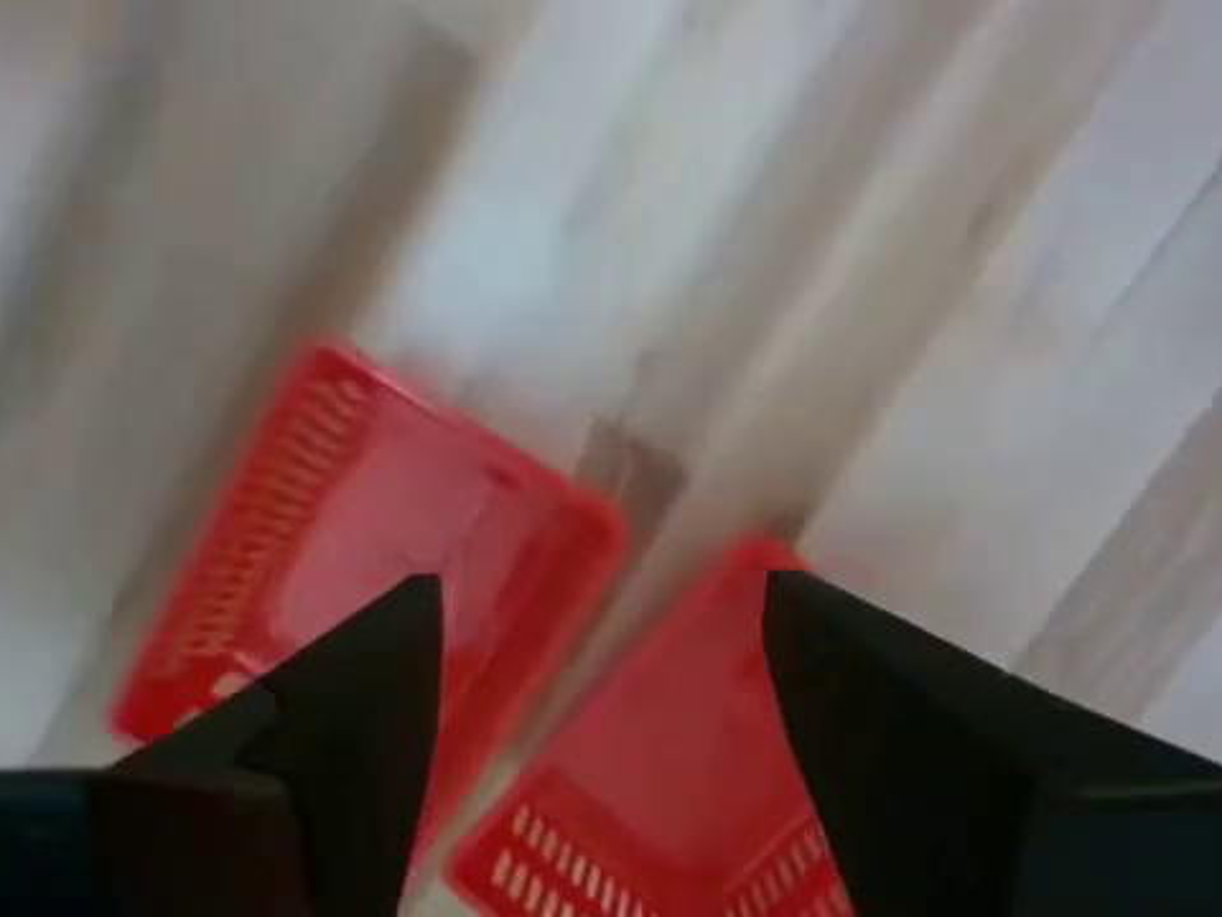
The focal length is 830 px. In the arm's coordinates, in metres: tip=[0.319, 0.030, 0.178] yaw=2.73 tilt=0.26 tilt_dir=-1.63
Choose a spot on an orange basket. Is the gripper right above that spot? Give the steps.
Orange basket: at (380, 492)
Where the gripper would land: (607, 466)
Gap right in the image ≈ -0.083 m
Gap up in the image ≈ -0.010 m
Image right, in the arm's axes = (cos(yaw), sin(yaw)) = (cos(2.73), sin(2.73)) = (-0.916, 0.400)
Image up, in the arm's axes = (-sin(yaw), cos(yaw)) = (-0.400, -0.916)
Move = gap right * image right + gap up * image up = -0.083 * (-0.916, 0.400) + (-0.010) * (-0.400, -0.916) = (0.080, -0.024) m
Goal = tip + move = (0.319, 0.030) + (0.080, -0.024) = (0.399, 0.006) m
Distance to move = sqrt(0.080^2 + (-0.024)^2) = 0.084 m
Lined up (within 0.02 m)? 0.084 >= 0.02, so no
